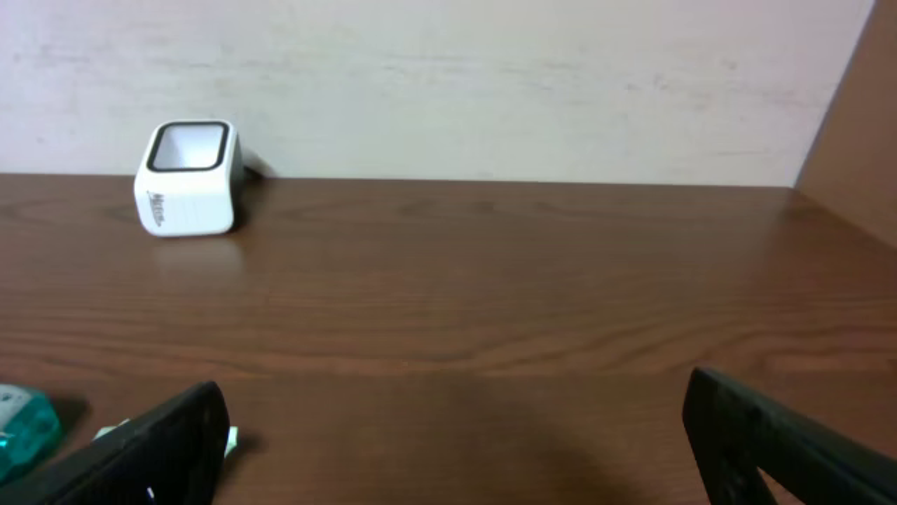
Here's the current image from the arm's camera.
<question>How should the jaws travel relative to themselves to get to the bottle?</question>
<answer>223 mm to the left, 113 mm down and 109 mm forward</answer>
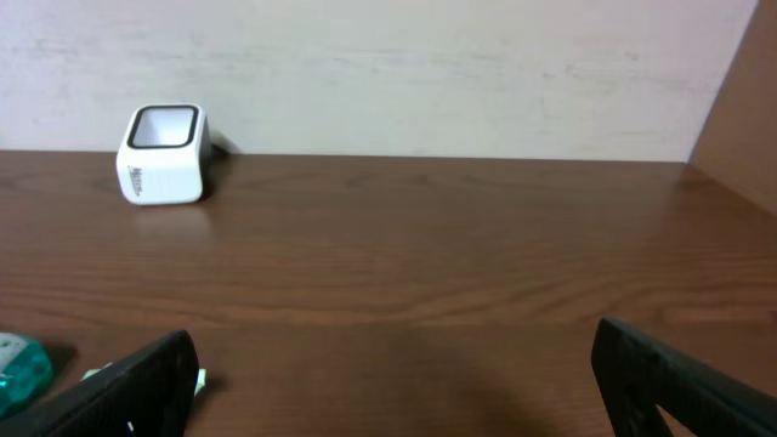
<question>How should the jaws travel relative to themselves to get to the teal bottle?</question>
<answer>222 mm to the left, 112 mm down and 109 mm forward</answer>
